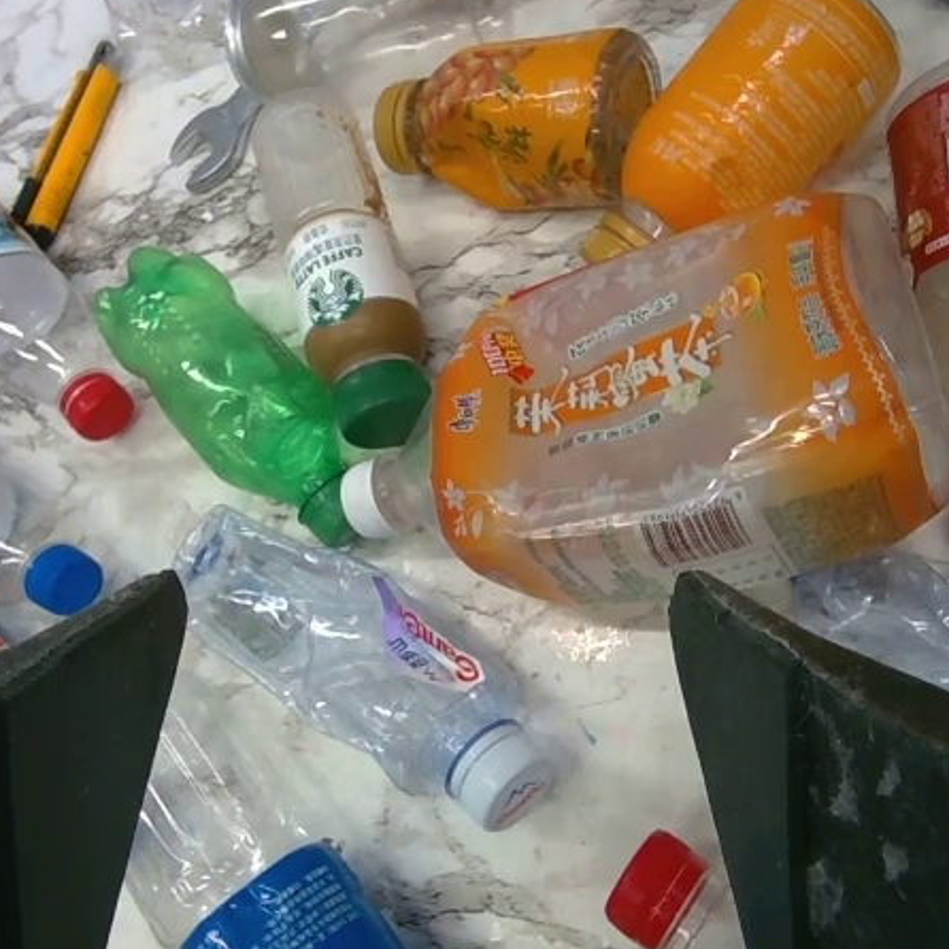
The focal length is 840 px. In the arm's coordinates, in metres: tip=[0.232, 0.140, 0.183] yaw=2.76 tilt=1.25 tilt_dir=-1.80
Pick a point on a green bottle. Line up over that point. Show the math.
Green bottle: pixel (247, 405)
Spot straight below the gripper: (639, 687)
Gap right in the image ≈ -0.139 m
Gap up in the image ≈ 0.115 m
Image right, in the arm's axes = (cos(yaw), sin(yaw)) = (cos(2.76), sin(2.76)) = (-0.928, 0.372)
Image up, in the arm's axes = (-sin(yaw), cos(yaw)) = (-0.372, -0.928)
Move = gap right × image right + gap up × image up = -0.139 × (-0.928, 0.372) + 0.115 × (-0.372, -0.928) = (0.086, -0.158) m
Target = tip + move = (0.232, 0.140) + (0.086, -0.158) = (0.318, -0.018) m
Distance to move = √(0.086² + (-0.158)²) = 0.180 m
Lined up before the move (within 0.02 m)? 0.180 ≥ 0.02, so no
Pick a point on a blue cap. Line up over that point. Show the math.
Blue cap: pixel (62, 579)
Spot straight below the gripper: (639, 687)
Gap right in the image ≈ -0.244 m
Gap up in the image ≈ 0.056 m
Image right, in the arm's axes = (cos(yaw), sin(yaw)) = (cos(2.76), sin(2.76)) = (-0.928, 0.372)
Image up, in the arm's axes = (-sin(yaw), cos(yaw)) = (-0.372, -0.928)
Move = gap right × image right + gap up × image up = -0.244 × (-0.928, 0.372) + 0.056 × (-0.372, -0.928) = (0.206, -0.143) m
Target = tip + move = (0.232, 0.140) + (0.206, -0.143) = (0.438, -0.003) m
Distance to move = √(0.206² + (-0.143)²) = 0.251 m
Lined up before the move (within 0.02 m)? 0.251 ≥ 0.02, so no
